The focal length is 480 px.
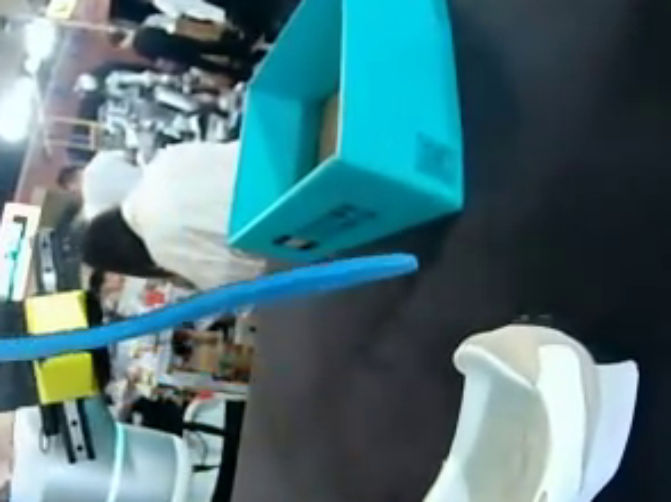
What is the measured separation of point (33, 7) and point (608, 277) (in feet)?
21.630

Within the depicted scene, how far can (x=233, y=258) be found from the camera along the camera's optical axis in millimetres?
1189

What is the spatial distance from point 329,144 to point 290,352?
1.134 ft

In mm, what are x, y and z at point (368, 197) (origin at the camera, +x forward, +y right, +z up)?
(472, 33, 53)

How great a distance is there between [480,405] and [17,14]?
21.857 ft

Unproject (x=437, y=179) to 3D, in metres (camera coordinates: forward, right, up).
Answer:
(0.453, 0.098, 0.070)

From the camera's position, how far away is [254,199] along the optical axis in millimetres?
753

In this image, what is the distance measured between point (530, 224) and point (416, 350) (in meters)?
0.180

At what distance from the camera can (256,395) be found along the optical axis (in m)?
0.864

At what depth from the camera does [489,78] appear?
1.497 feet

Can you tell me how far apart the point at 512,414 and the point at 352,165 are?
0.238m

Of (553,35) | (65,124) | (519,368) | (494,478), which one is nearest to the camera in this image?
(519,368)

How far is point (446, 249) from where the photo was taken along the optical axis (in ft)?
1.570

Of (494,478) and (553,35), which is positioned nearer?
(494,478)

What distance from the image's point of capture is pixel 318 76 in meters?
0.752

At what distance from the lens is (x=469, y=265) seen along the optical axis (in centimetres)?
44.1

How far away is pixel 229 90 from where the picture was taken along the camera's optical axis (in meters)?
4.553

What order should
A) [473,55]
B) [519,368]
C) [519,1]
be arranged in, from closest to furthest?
[519,368]
[519,1]
[473,55]

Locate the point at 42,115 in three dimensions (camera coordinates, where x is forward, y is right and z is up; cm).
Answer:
(527.4, -362.0, 197.2)

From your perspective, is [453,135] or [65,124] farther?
[65,124]

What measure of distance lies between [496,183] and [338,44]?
36.0 cm

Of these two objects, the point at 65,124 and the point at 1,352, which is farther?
the point at 65,124

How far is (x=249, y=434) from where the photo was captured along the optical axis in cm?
84.8
